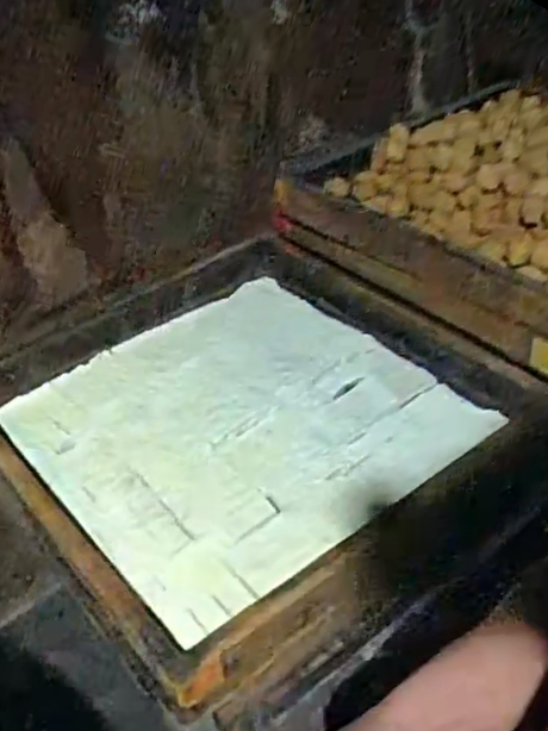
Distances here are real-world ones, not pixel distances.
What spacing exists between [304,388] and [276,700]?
41.6cm

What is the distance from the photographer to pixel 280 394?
1.019m

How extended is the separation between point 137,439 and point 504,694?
2.007 feet

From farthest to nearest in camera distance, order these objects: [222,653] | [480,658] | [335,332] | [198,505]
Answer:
[335,332]
[198,505]
[222,653]
[480,658]

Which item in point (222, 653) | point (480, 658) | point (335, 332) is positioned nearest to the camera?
point (480, 658)

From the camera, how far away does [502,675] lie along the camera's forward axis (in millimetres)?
482

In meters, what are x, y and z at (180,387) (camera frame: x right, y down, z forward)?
(-0.135, 0.032, 1.042)

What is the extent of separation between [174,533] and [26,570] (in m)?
0.183

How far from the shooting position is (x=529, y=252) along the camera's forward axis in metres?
1.034

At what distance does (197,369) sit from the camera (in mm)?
1077

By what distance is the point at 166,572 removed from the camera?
0.794 m

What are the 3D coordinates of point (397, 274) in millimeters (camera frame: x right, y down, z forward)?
(177, -130, 1061)

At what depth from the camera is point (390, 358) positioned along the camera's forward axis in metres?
1.067

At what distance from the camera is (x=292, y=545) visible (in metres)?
0.810

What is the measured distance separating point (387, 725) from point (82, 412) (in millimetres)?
649

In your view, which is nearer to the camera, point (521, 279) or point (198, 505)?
point (198, 505)

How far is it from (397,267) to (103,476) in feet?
1.660

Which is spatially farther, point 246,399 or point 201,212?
point 201,212

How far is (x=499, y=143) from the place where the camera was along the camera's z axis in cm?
116.7

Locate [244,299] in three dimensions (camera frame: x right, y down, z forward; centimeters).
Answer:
(-4.9, -10.9, 121.1)

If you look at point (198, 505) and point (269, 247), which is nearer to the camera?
point (198, 505)

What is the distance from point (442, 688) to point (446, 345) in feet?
2.015

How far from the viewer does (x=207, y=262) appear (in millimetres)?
1240
